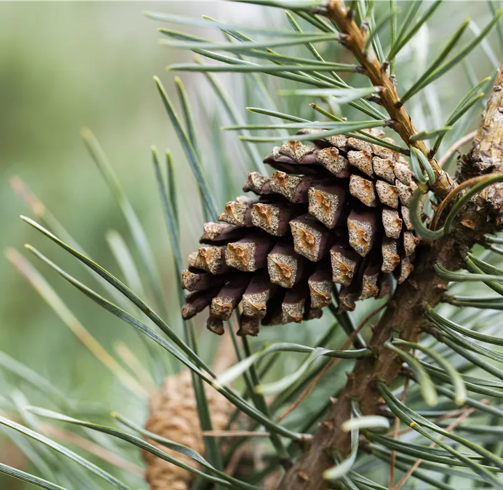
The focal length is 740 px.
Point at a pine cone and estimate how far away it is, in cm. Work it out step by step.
Pixel: (307, 235)
Endpoints: (184, 312), (409, 170)
Span in pixels = √((409 − 184)² + (312 − 170)²) = 266 px
Real span ≈ 5.0 cm
Depth = focal length × real span / span in pixels = 740 × 5.0 / 266 = 13.9 cm
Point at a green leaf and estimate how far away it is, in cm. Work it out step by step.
Pixel: (177, 355)
Endpoints: (29, 249), (299, 436)
Span in pixels = √((299 − 29)² + (436 − 249)²) = 328 px
Real span ≈ 6.0 cm
Depth = focal length × real span / span in pixels = 740 × 6.0 / 328 = 13.5 cm
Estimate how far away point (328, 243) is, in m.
0.14
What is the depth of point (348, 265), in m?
0.14
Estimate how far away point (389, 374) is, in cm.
15.2
